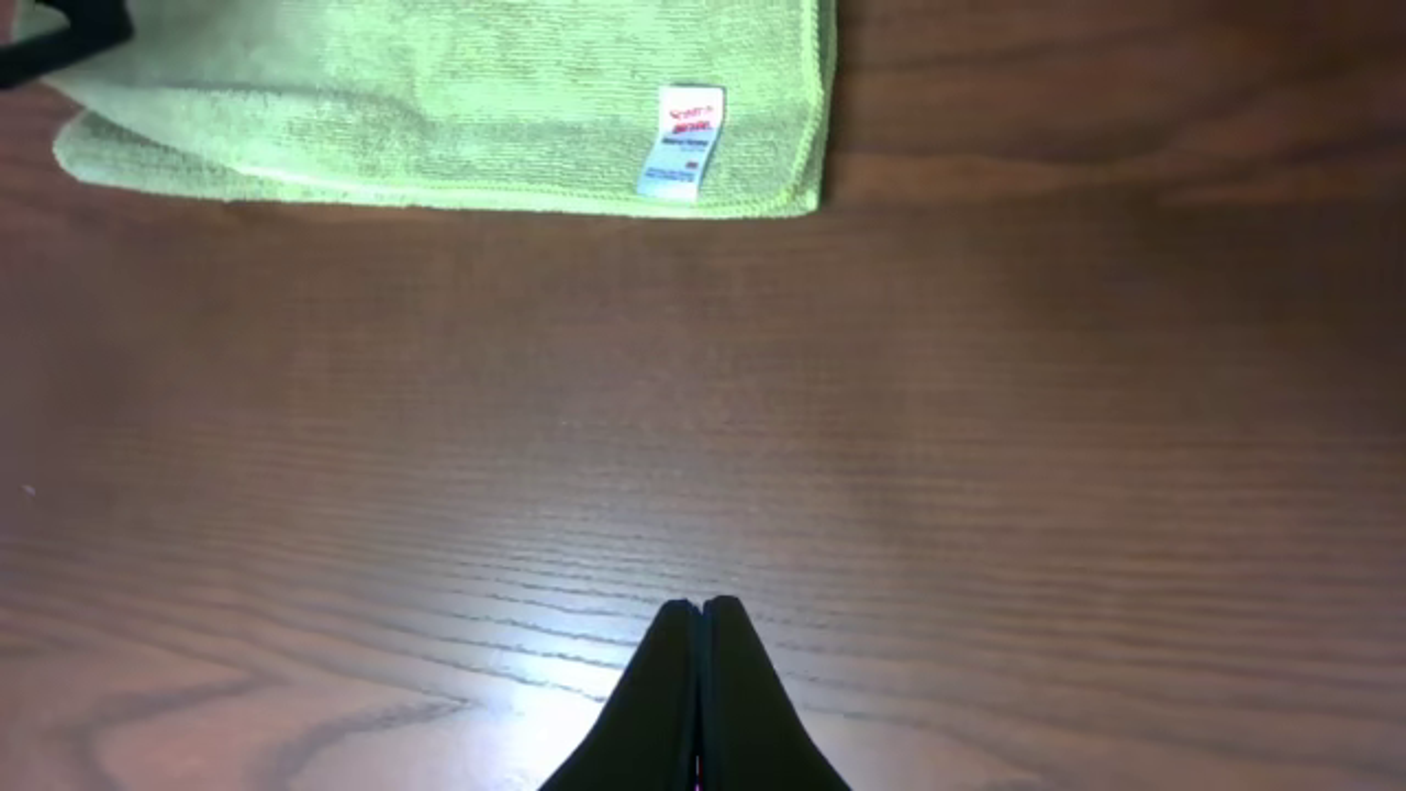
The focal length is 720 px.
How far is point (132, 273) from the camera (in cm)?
30.0
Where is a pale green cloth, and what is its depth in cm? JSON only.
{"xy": [383, 102], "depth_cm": 25.7}
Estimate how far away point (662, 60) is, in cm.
23.7
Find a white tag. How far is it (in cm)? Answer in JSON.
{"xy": [690, 106], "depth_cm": 23.3}
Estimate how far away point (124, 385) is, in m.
0.30
